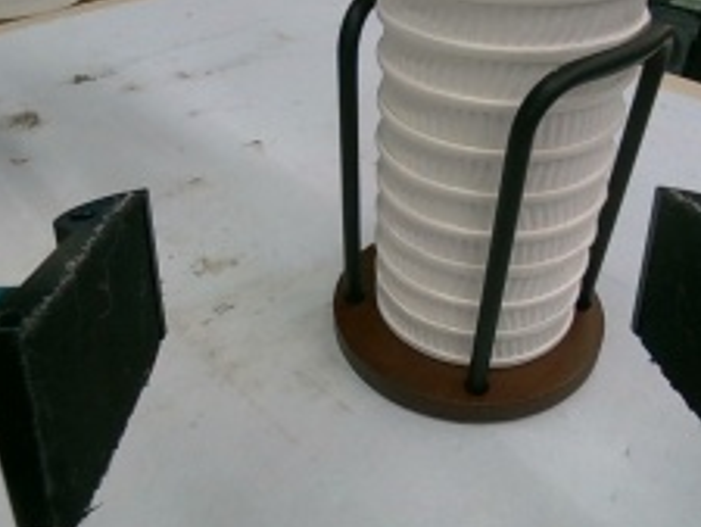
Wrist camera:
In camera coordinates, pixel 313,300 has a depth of 290 mm.
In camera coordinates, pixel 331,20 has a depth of 573 mm.
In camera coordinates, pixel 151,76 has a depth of 484 mm.
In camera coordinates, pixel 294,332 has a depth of 276 mm.
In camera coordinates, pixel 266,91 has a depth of 459 mm.
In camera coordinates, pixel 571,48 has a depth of 173 mm.
